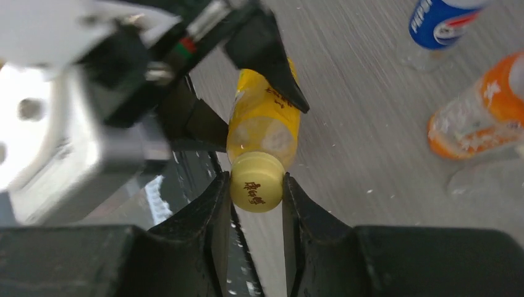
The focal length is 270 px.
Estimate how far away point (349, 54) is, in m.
0.406
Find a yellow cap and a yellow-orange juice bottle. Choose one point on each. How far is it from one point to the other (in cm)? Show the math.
Yellow cap: pixel (257, 168), depth ≈ 13.4 cm
Yellow-orange juice bottle: pixel (264, 123), depth ≈ 16.8 cm
Gap across the image ≈ 2.6 cm
Depth gap = 16.8 − 13.4 = 3.4 cm
Straight-line distance = √(gap across the image² + depth gap²) = √(2.6² + 3.4²) = 4.3 cm
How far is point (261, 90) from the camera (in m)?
0.189
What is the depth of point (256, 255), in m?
0.389
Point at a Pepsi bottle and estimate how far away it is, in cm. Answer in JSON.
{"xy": [441, 18], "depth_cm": 27.0}
